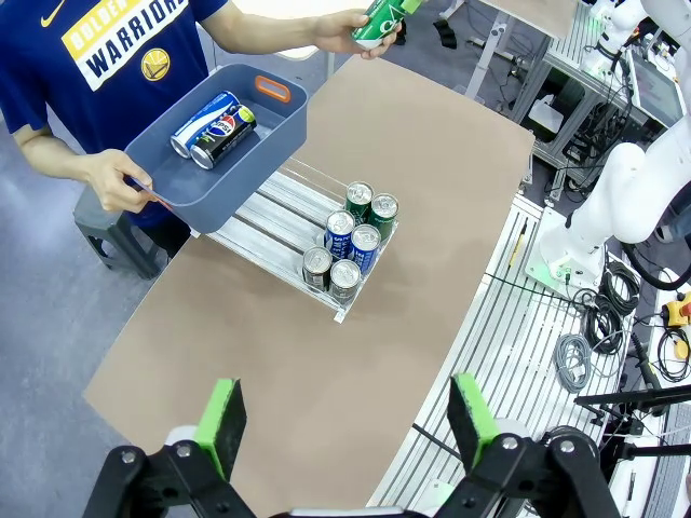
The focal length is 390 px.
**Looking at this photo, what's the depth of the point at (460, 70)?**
235.8 cm

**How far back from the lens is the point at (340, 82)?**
101.2 cm

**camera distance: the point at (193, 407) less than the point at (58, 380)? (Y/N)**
Y

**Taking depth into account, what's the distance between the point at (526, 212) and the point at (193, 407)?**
100.5 cm

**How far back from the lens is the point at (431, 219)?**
86.2 cm

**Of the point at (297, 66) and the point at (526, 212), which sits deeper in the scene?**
the point at (297, 66)

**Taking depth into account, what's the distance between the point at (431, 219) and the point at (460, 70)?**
201.2 cm

